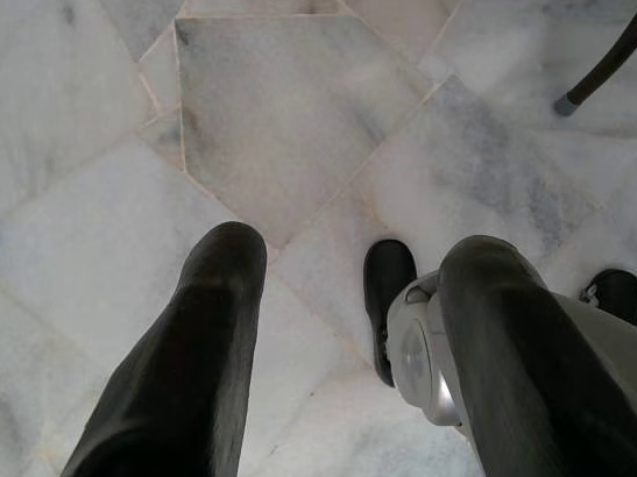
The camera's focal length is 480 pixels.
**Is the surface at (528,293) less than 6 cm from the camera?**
no

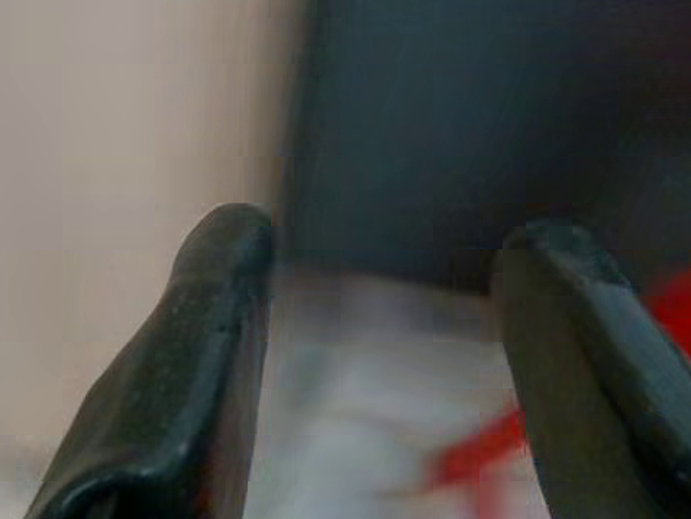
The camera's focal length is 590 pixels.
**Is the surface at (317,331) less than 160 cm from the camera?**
yes

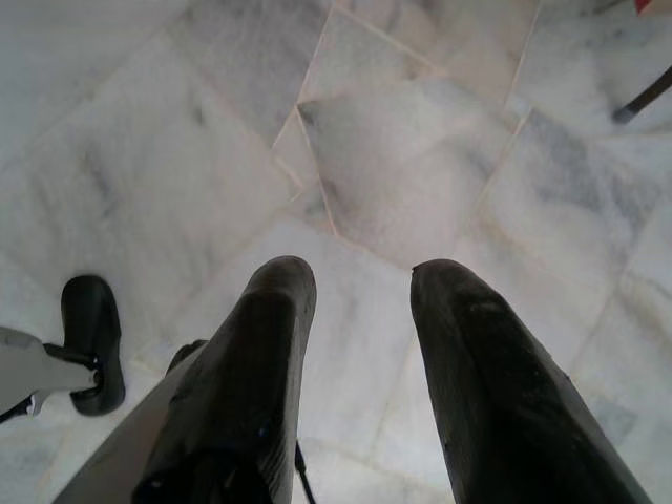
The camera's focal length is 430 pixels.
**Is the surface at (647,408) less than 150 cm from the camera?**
yes

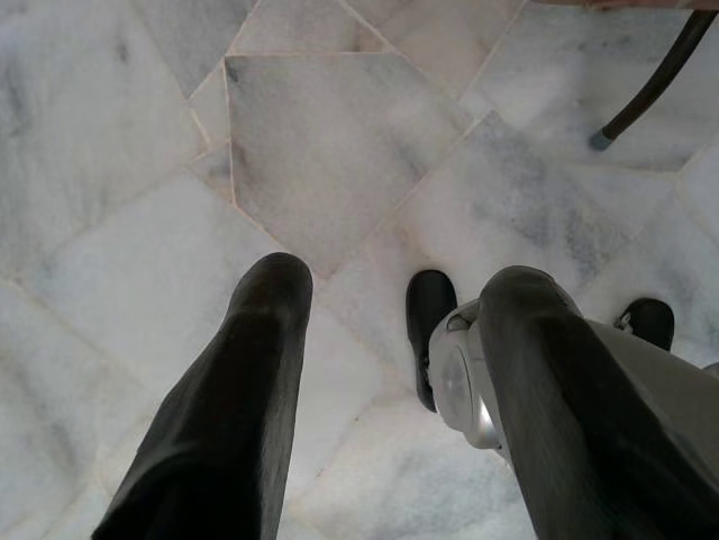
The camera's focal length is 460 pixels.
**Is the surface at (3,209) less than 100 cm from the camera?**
yes

